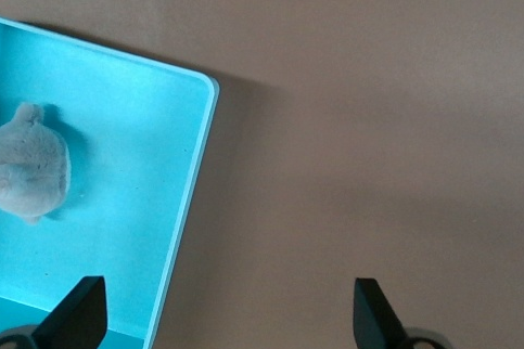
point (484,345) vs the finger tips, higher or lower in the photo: lower
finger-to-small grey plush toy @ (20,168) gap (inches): 10.6
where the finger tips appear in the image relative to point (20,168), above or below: below
